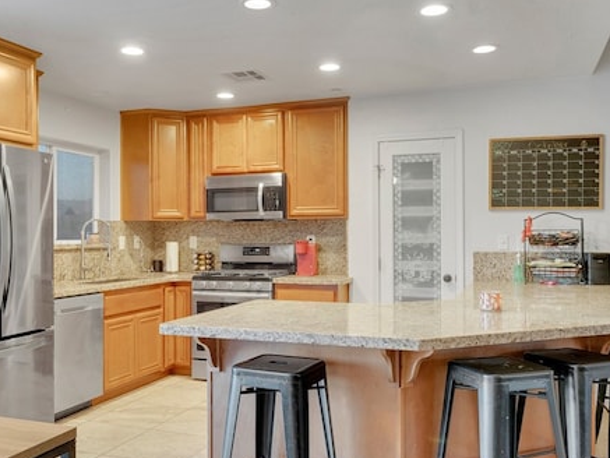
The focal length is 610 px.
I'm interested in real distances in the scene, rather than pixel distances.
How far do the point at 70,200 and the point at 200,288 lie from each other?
4.31 ft

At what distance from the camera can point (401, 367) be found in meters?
2.36

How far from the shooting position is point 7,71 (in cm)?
345

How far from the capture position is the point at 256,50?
367 cm

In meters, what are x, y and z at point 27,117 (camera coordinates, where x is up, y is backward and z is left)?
(0.67, -3.59, 1.67)

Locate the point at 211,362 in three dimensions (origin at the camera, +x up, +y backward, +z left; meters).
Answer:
(-0.58, -2.63, 0.41)

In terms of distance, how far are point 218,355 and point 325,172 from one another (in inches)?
106

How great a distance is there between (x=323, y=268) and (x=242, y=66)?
2.02m

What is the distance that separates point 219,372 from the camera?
2658 millimetres

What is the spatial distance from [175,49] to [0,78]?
1.00m

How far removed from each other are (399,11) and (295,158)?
7.24 feet

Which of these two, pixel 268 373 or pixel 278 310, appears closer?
pixel 268 373

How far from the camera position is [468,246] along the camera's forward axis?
4.69 metres

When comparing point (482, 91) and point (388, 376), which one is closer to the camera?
point (388, 376)

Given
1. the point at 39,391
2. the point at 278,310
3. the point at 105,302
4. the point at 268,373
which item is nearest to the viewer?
the point at 268,373

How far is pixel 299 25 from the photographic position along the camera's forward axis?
3243 mm

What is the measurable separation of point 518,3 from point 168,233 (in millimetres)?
3867

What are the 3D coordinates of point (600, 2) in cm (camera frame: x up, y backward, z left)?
(110, -303, -143)

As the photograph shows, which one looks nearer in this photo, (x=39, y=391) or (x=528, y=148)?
(x=39, y=391)

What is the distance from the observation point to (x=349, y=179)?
5.03 meters

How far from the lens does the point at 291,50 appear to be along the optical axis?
3.68 m

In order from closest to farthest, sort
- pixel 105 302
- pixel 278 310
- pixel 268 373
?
1. pixel 268 373
2. pixel 278 310
3. pixel 105 302

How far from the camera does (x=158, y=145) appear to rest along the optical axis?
17.7 feet
